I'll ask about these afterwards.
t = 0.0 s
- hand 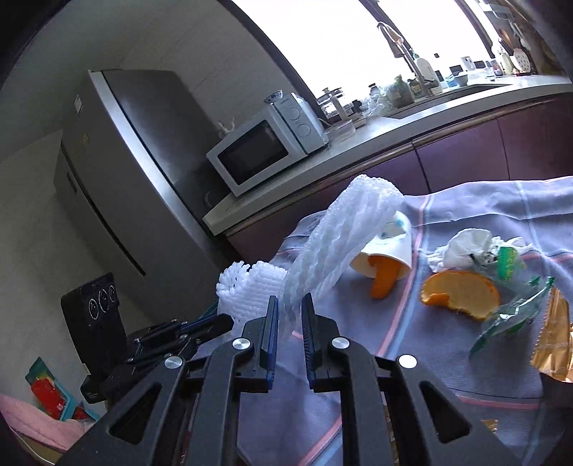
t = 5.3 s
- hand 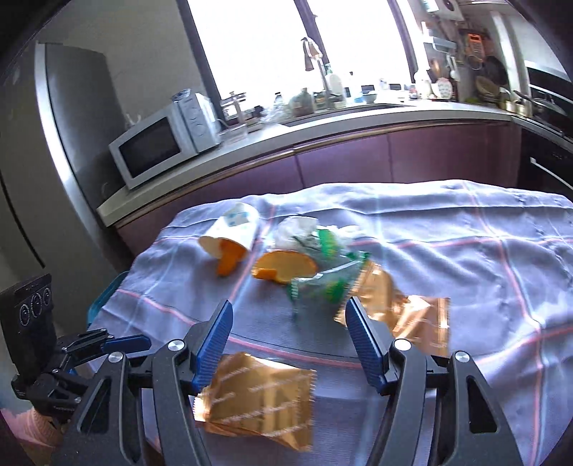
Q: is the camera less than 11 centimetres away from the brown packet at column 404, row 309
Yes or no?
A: No.
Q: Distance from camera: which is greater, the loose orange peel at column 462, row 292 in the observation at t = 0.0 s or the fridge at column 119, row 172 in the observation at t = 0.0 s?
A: The fridge.
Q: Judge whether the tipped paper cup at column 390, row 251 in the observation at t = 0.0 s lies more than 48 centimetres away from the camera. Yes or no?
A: No.
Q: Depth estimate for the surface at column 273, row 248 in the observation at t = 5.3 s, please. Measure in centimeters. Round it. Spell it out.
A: Twenty-nine centimetres.
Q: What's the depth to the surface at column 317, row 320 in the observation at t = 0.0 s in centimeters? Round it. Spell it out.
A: Nine centimetres.
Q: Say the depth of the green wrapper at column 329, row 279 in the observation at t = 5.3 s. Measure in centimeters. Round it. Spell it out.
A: Eighteen centimetres.
